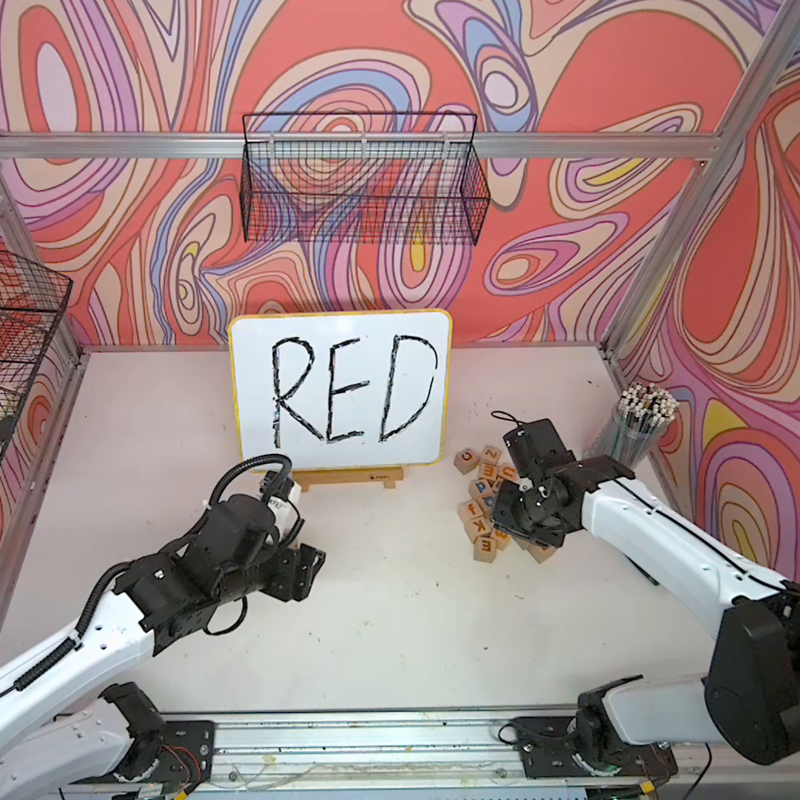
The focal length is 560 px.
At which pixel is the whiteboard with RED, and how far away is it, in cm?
(313, 391), 91.4 cm
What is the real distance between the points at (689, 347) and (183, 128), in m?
0.950
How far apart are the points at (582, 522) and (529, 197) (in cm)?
64.1
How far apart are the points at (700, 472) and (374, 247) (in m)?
0.709
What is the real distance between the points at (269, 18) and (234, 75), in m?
0.095
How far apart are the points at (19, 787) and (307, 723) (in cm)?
38.9
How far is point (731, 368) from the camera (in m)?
0.911
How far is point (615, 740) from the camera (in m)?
0.646
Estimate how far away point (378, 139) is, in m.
0.890
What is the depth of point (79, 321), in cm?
121.2
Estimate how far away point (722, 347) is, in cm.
92.5
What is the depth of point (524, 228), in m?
1.057
